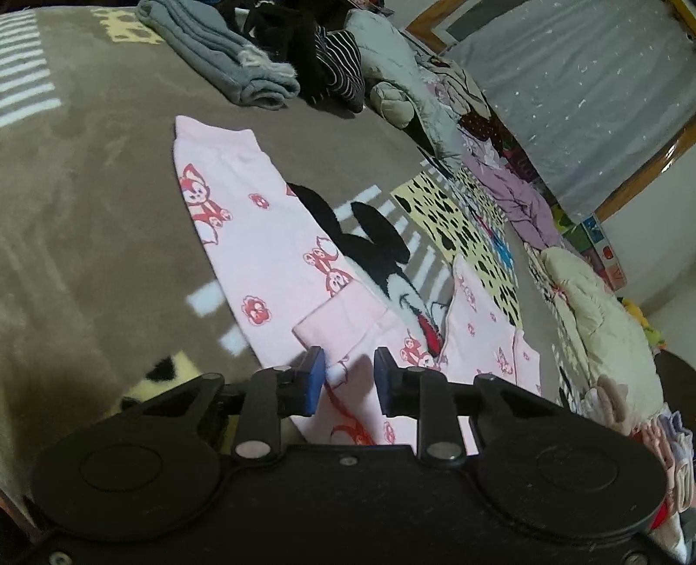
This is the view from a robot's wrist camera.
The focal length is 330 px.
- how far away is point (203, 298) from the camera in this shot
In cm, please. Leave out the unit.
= 14.6
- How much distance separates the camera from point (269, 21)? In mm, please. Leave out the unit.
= 308
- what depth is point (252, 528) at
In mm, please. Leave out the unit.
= 41
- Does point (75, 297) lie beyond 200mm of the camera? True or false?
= false
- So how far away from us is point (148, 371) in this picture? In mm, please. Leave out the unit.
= 110
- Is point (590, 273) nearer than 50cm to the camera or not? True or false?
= false
